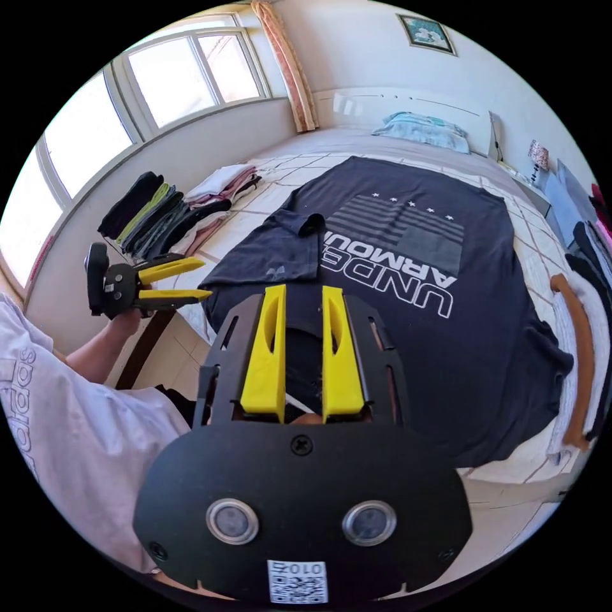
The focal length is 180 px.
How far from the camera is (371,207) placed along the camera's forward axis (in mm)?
359

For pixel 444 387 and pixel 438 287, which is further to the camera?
pixel 438 287

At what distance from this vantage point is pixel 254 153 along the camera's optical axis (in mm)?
1118

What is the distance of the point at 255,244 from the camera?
0.351 m

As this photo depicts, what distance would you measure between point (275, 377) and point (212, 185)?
0.732 metres

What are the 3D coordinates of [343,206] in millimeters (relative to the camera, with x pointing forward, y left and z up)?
(379, -90, 251)

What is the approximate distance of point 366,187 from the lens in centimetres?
42.1

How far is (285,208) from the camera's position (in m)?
0.395

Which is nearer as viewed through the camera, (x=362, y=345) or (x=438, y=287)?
(x=362, y=345)

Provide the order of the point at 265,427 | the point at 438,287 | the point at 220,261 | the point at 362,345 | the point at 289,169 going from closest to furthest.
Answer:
the point at 265,427 → the point at 362,345 → the point at 438,287 → the point at 220,261 → the point at 289,169

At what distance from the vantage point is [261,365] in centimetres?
7.1

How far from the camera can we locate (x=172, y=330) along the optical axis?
45.07 inches

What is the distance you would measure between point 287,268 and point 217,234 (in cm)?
30.2

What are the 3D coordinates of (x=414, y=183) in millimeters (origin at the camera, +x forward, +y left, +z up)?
(406, -332, 392)

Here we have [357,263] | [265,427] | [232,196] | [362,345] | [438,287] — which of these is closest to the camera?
[265,427]

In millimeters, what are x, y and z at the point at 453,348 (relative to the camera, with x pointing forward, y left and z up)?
(182, -191, -48)

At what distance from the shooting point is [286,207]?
0.397 m

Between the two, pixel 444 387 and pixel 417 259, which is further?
pixel 417 259

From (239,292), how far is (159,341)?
53.19 inches

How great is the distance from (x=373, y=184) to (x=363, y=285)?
1.280 feet

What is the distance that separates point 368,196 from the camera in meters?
0.392

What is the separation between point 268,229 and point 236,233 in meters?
0.110

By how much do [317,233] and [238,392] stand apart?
0.330m
